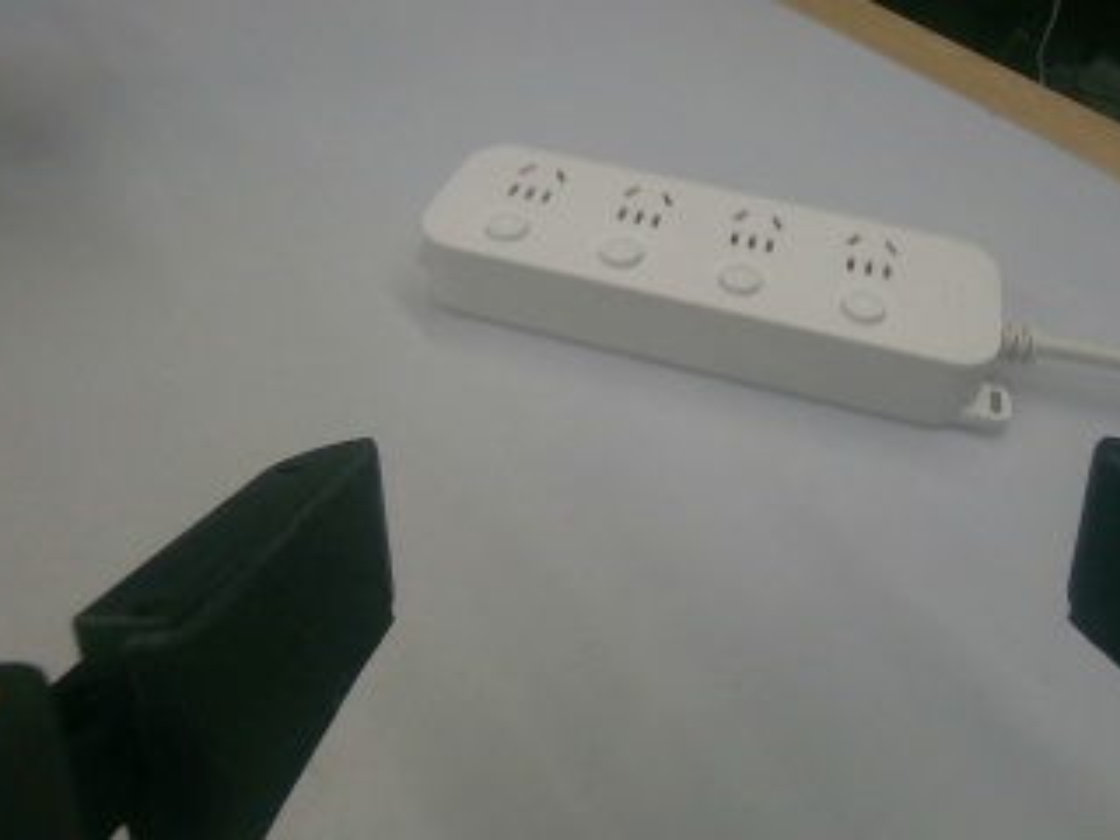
to get centred horizontally in the frame, the power strip needs to go left.
Toward the round button near (x=862, y=306), the power strip near (x=806, y=302) needs a camera-frame move of 1.8 cm right, 0.1 cm down and 0.2 cm back.
